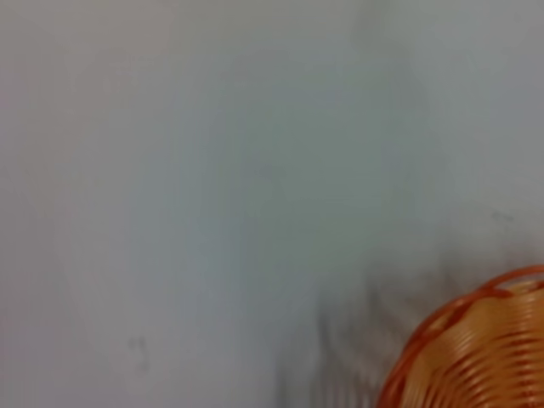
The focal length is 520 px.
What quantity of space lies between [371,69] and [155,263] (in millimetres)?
118

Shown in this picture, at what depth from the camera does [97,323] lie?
20.6 cm

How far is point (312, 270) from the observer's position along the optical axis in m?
0.20

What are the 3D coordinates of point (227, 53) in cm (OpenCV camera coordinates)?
(-1.8, -6.5, 21.8)

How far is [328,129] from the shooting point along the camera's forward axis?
211 mm

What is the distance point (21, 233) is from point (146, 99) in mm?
74

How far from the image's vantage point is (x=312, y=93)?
0.21 m

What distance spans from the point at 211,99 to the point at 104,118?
4.5 cm

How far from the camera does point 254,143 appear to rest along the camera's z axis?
212 mm

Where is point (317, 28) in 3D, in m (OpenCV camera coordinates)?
(0.019, -0.076, 0.218)

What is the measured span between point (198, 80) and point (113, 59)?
0.04 metres

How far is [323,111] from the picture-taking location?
0.21 metres

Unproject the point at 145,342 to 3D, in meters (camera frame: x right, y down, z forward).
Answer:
(-0.049, 0.051, 0.203)

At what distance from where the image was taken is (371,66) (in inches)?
8.42

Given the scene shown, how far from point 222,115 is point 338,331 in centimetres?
9.9

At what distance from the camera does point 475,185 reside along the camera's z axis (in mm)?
204

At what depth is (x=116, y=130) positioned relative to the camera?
216 millimetres

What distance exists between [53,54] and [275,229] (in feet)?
0.40
